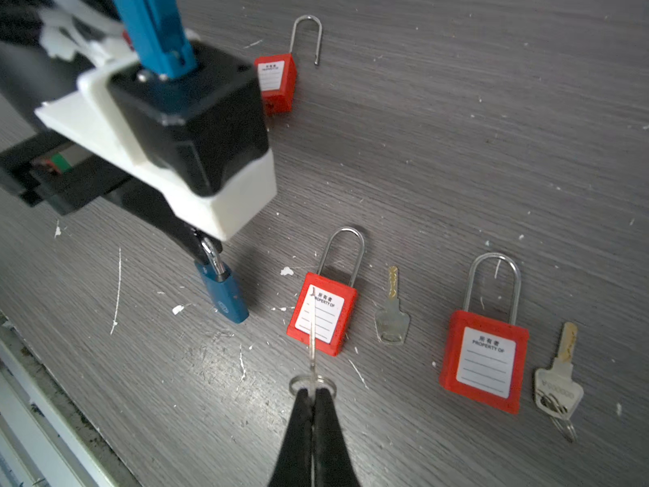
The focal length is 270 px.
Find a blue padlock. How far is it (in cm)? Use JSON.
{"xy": [221, 283], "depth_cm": 19.1}
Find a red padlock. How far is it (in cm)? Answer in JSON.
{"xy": [483, 367], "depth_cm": 15.9}
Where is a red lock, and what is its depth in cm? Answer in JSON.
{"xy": [278, 73], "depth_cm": 25.3}
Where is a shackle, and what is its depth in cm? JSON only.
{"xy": [491, 254], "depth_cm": 18.1}
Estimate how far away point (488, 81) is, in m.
0.222
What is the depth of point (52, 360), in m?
0.267
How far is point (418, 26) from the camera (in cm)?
25.2
